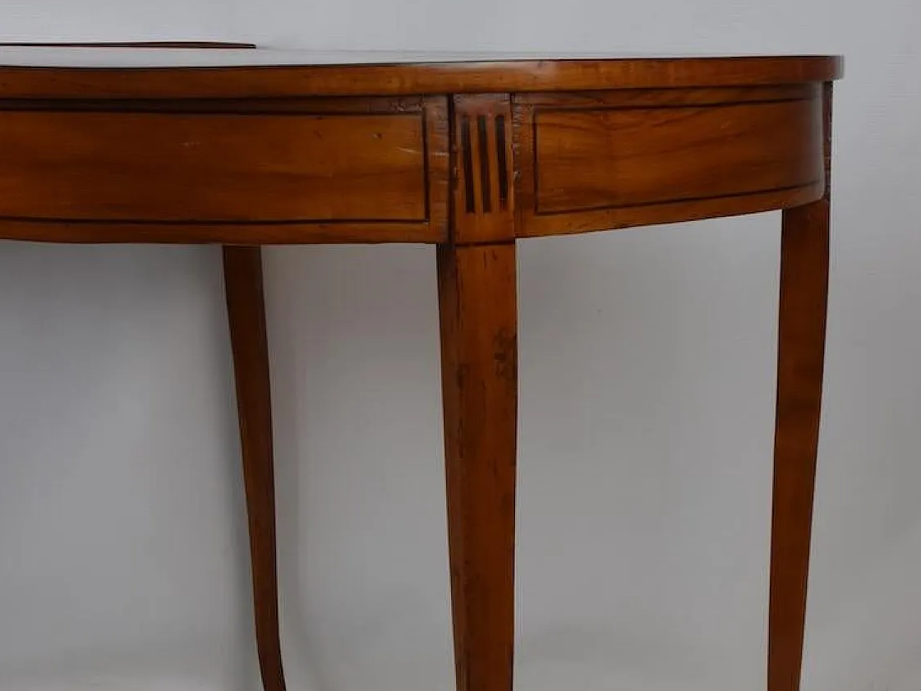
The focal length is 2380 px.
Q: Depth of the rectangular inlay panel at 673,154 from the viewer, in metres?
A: ~1.739 m
